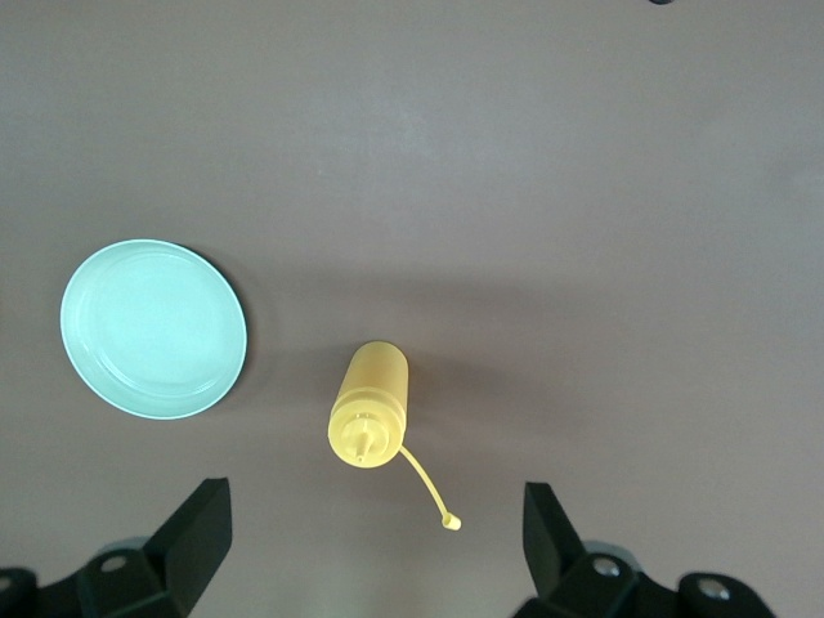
The yellow bottle at (370,401) - right of the hand or not? Reply YES or NO. NO
What's the forward offset of the yellow bottle at (370,401) from the fingertips along the tool axis? Roughly is fine. Say it as you would aloud. Nine inches
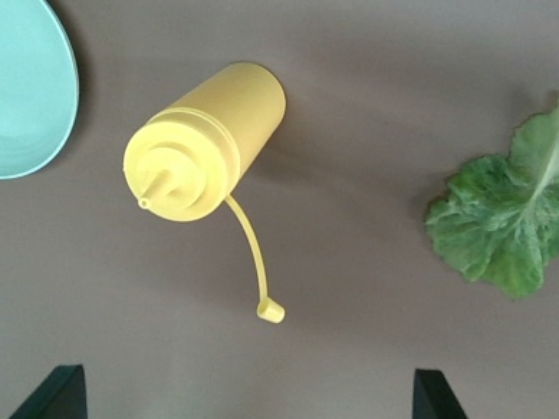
The lettuce leaf at (518,211) - right of the hand or not? Reply YES or NO. YES
What's the forward offset of the lettuce leaf at (518,211) from the fingertips along the tool axis? Roughly is fine. Say it as you would aloud. Eleven inches
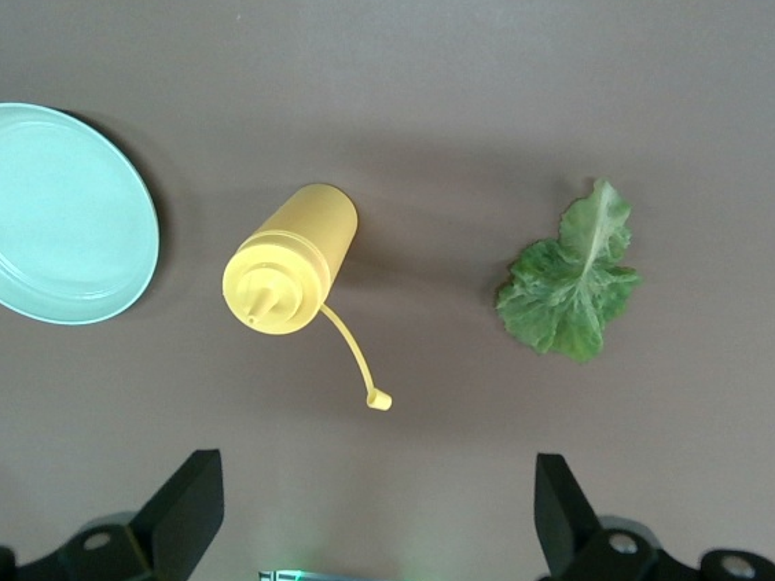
The yellow squeeze bottle at (290,261) - right of the hand or not? Reply YES or NO. NO
What's the forward offset of the yellow squeeze bottle at (290,261) from the fingertips along the tool axis? Roughly is fine. Say it as you would aloud. Six inches
